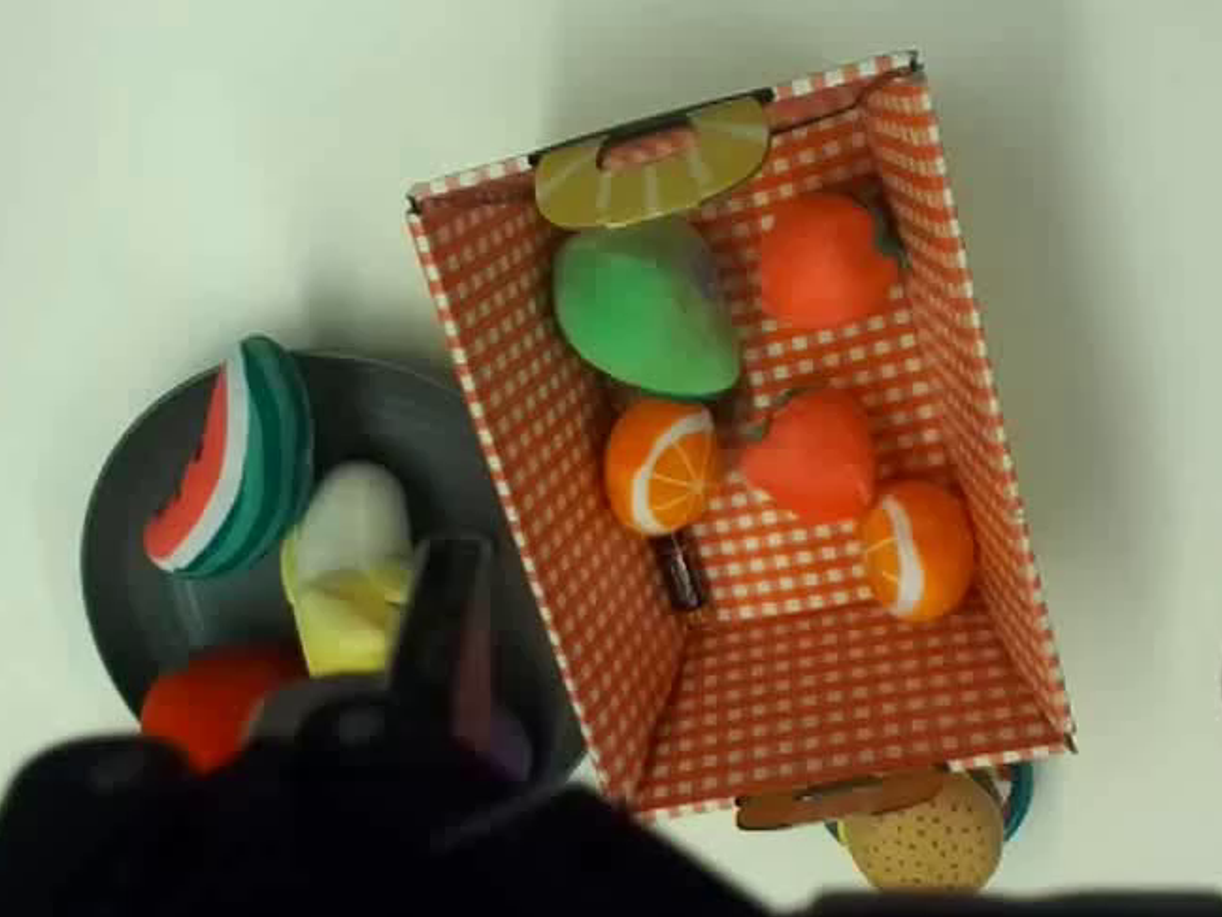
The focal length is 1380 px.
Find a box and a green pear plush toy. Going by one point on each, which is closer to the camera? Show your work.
Box: pixel (760, 699), depth ~ 57.2 cm
Green pear plush toy: pixel (644, 321), depth ~ 51.8 cm
Comparison: 51.8 < 57.2
Closer to the camera: green pear plush toy
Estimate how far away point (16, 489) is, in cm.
67.4
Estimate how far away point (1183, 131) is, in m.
0.525
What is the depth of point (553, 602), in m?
0.528
